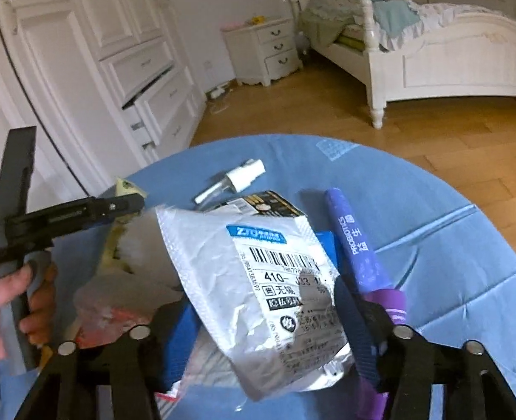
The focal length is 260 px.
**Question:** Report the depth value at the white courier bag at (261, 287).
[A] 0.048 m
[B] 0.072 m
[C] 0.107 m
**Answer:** C

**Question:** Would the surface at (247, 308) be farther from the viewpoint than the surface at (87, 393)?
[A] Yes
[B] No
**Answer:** A

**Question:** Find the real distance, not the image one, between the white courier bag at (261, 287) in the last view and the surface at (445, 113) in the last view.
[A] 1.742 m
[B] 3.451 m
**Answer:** A

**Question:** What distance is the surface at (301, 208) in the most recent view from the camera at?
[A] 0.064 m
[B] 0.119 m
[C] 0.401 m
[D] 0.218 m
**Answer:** D

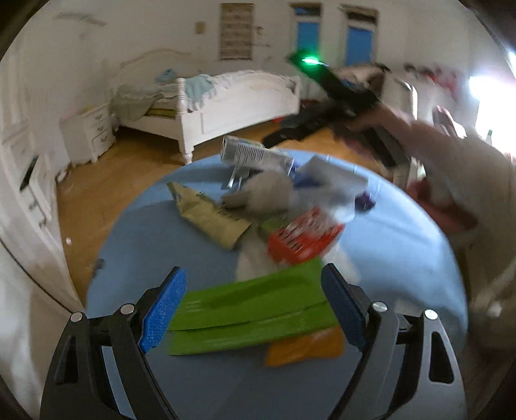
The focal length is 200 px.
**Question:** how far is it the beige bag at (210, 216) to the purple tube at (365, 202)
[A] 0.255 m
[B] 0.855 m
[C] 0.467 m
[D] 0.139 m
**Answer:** A

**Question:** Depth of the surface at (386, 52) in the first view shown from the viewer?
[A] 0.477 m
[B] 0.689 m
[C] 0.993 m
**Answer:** C

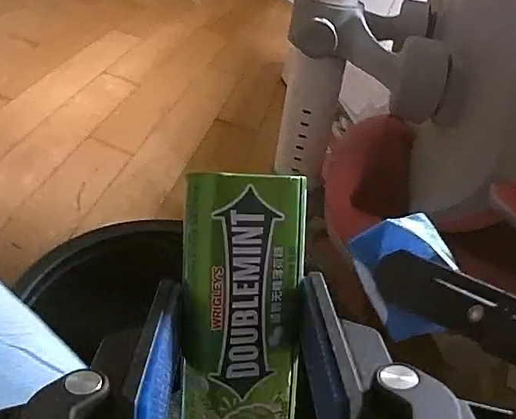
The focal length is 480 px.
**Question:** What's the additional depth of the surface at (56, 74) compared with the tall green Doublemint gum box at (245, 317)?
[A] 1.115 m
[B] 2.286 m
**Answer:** A

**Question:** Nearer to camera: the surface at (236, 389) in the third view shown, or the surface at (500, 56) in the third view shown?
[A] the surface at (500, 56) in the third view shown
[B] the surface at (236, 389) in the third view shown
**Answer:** B

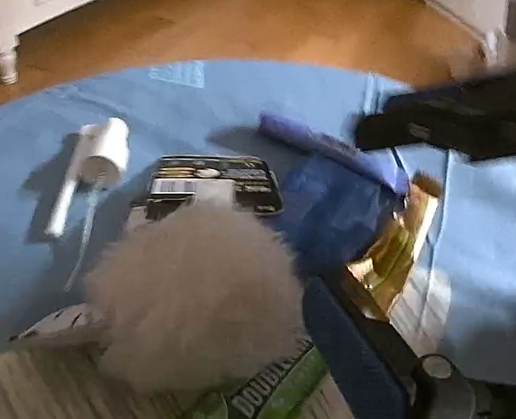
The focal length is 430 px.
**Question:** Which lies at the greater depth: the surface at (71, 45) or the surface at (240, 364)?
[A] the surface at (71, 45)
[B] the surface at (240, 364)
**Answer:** A

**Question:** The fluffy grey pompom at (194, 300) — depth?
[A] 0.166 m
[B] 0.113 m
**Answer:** B

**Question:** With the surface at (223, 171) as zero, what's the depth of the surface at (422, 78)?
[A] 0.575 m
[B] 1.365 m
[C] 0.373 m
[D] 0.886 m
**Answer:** B

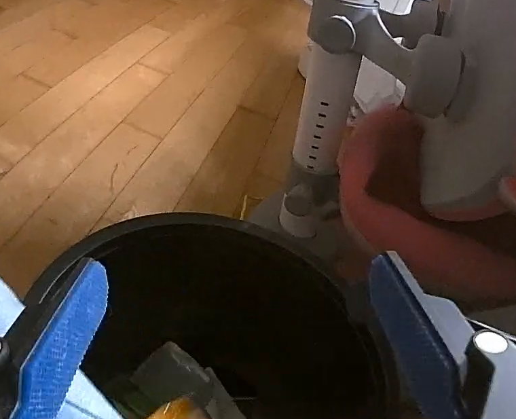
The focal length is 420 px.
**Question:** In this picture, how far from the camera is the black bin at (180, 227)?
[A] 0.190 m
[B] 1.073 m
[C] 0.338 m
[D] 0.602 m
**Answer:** C

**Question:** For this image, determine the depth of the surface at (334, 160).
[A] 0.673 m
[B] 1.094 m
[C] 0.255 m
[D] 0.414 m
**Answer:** A

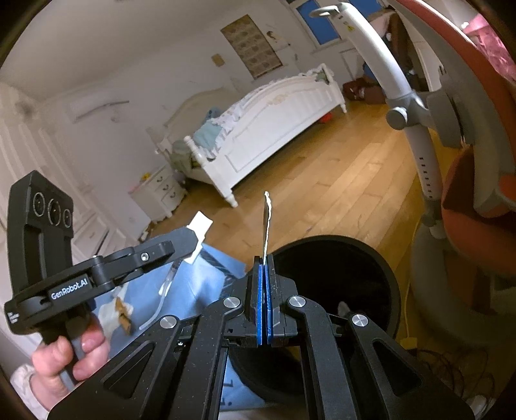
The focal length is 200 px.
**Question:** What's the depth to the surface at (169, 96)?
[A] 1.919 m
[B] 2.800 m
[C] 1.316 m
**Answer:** B

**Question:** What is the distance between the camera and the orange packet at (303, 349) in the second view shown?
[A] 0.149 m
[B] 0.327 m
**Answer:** A

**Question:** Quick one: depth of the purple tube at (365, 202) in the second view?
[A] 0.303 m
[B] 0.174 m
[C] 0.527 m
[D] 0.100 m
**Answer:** A

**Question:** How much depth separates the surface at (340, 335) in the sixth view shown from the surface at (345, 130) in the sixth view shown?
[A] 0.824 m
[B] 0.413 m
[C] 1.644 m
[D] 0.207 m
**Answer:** C

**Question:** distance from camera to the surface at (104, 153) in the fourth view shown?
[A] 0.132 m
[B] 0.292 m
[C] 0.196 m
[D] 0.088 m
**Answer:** C

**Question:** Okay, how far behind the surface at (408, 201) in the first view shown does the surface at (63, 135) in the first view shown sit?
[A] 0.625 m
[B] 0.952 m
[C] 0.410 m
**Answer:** C

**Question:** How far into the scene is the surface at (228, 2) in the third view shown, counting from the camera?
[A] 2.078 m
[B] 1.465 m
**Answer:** A

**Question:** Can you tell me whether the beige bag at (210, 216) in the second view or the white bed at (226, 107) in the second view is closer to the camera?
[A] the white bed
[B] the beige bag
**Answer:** B

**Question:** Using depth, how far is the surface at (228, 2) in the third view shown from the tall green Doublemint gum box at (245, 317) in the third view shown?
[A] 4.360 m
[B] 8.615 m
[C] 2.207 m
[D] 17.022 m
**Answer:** C

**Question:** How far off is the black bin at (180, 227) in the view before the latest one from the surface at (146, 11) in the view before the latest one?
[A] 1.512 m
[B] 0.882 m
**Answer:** A

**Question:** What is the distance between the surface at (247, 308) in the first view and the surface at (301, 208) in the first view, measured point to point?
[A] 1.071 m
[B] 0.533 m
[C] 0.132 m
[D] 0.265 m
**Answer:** C

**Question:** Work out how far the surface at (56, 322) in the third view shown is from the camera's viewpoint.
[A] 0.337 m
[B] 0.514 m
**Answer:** A

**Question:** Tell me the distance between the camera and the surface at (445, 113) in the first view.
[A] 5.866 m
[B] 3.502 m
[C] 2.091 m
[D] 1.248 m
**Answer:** D

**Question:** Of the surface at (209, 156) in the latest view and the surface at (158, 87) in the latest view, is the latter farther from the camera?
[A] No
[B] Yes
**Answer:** B

